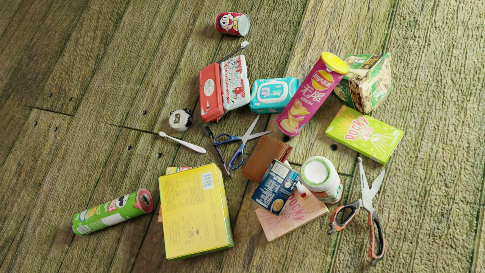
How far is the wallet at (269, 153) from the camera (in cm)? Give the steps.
Opposite edges: (278, 140), (254, 181)
True size across the view ≈ 12.1 cm
Size in pixels = sqrt((278 - 254)^2 + (181 - 140)^2) = 48 px
Focal length ≈ 350 px
Depth = focal length * true size / size in pixels = 350 * 12.1 / 48 = 88.2 cm
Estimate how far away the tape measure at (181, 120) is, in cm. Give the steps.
Opposite edges: (180, 109), (180, 132)
True size across the view ≈ 6.9 cm
Size in pixels = 132 - 109 = 23 px
Depth = focal length * true size / size in pixels = 350 * 6.9 / 23 = 105.0 cm
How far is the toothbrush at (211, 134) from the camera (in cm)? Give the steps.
Opposite edges: (205, 126), (231, 177)
True size across the view ≈ 15.9 cm
Size in pixels = sqrt((231 - 205)^2 + (177 - 126)^2) = 57 px
Depth = focal length * true size / size in pixels = 350 * 15.9 / 57 = 97.6 cm
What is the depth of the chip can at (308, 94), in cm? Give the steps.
Opposite edges: (338, 56), (285, 134)
True size across the view ≈ 22.3 cm
Size in pixels = sqrt((338 - 285)^2 + (134 - 56)^2) = 94 px
Depth = focal length * true size / size in pixels = 350 * 22.3 / 94 = 83.0 cm
